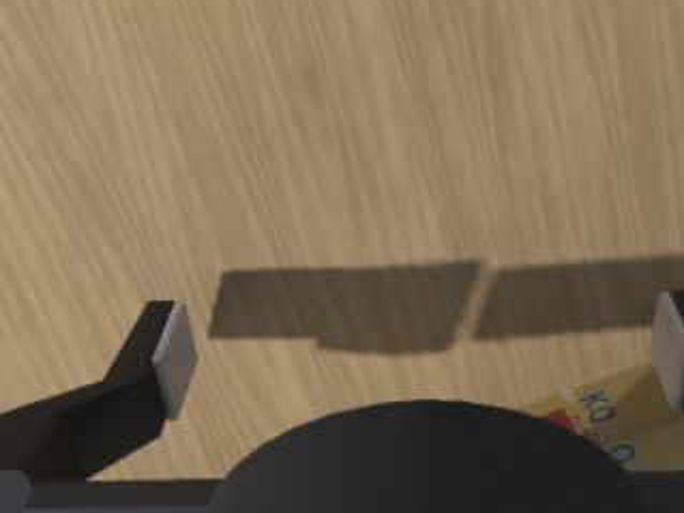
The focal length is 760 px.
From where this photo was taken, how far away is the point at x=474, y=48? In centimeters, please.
That's 15.7 cm.
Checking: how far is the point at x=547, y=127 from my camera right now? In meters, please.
Roughly 0.164 m.
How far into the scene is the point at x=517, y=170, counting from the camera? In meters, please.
The point at x=517, y=170 sits about 0.168 m away.
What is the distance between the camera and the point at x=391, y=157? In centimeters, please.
It's roughly 16.6 cm from the lens.
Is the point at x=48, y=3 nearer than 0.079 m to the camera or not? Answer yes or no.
no
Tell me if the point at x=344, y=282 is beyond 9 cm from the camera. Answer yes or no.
yes
